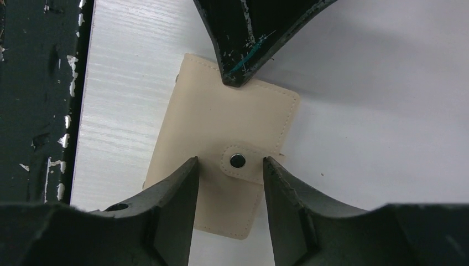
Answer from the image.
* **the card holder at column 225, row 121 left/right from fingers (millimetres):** left: 3
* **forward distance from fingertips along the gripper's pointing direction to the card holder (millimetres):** 18
